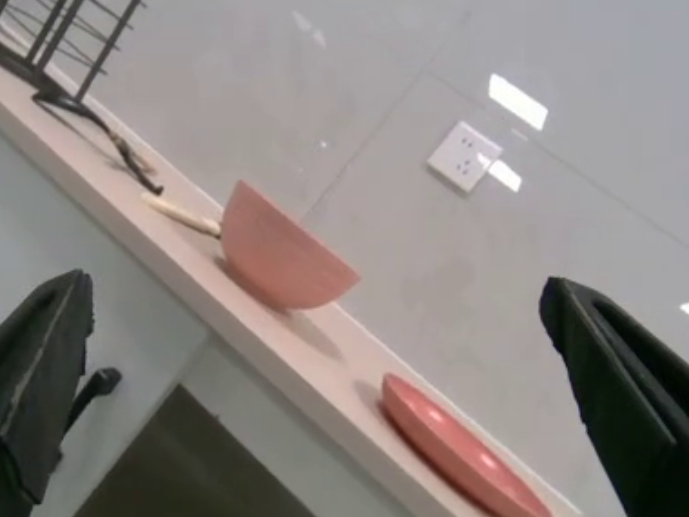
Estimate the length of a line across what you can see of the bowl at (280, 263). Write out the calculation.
True size ≈ 11.9 cm
Edge pixels: (223, 218), (328, 301)
Apparent size = √((328 - 223)² + (301 - 218)²) = 134 px
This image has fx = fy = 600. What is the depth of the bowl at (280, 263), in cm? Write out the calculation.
Distance from the camera = focal length · true size / apparent size = 600 · 11.9 / 134 = 53.3 cm
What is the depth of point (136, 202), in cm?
52.6
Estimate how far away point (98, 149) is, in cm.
62.4
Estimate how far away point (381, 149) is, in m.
0.972
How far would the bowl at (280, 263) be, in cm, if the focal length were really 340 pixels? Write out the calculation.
Distance from the camera = focal length · true size / apparent size = 340 · 11.9 / 134 = 30.2 cm
